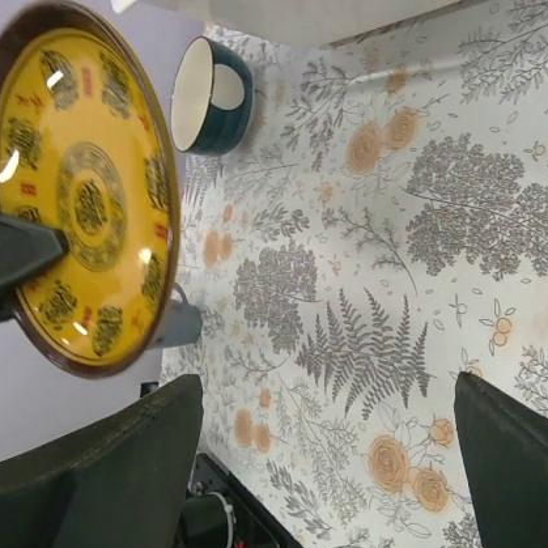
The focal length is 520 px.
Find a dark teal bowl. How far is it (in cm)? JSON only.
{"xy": [215, 84], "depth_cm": 48.0}
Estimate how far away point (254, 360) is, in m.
0.522
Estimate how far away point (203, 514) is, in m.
0.508
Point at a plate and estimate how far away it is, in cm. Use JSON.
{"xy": [75, 160], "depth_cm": 22.0}
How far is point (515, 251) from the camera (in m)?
0.290
